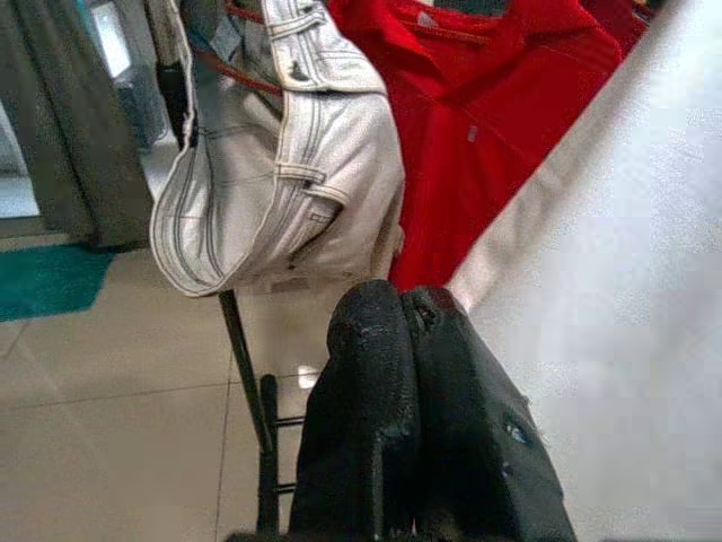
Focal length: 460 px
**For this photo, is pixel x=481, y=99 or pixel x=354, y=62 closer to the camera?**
Pixel x=354, y=62.

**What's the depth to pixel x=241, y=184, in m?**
~0.622 metres.

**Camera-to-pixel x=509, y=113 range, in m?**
~0.477 metres.

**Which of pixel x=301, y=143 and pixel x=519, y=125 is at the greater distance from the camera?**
Pixel x=519, y=125.

